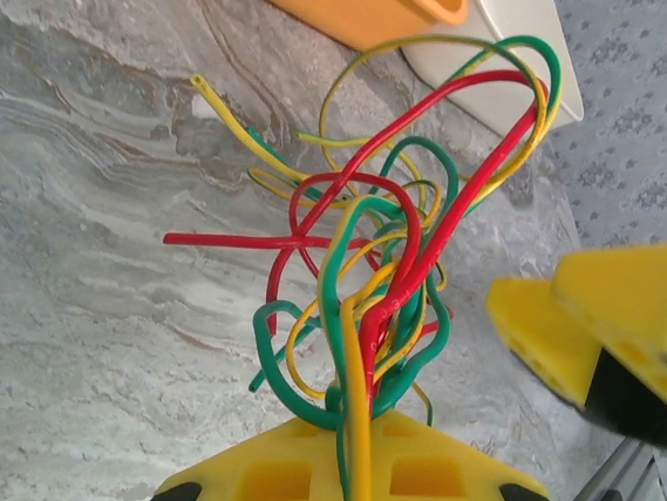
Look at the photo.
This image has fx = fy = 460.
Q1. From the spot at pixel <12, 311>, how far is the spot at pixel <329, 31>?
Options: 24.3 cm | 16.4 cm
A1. 24.3 cm

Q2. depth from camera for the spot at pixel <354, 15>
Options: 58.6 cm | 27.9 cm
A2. 27.9 cm

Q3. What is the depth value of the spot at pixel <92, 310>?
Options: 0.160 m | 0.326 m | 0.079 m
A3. 0.160 m

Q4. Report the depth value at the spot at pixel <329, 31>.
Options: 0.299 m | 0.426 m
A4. 0.299 m

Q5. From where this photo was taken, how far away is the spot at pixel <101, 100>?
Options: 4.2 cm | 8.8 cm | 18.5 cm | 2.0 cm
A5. 18.5 cm

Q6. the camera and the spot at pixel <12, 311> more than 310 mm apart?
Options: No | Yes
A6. No

